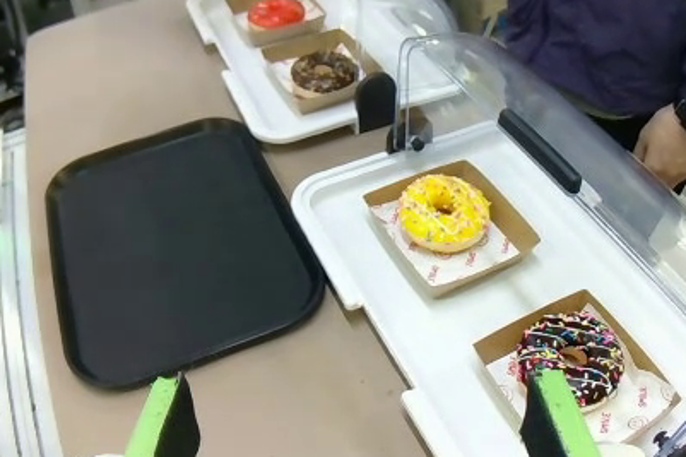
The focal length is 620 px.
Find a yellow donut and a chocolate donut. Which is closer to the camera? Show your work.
Yellow donut: at (442, 209), depth ≈ 63.6 cm
Chocolate donut: at (320, 72), depth ≈ 81.3 cm
Compare the depths: 63.6 < 81.3
Closer to the camera: yellow donut
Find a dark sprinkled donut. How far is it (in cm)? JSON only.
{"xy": [575, 343], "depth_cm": 50.2}
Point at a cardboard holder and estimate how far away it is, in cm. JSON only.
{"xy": [507, 218], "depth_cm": 63.3}
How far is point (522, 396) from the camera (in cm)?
48.8
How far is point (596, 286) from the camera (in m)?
0.59
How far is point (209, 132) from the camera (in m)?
0.77
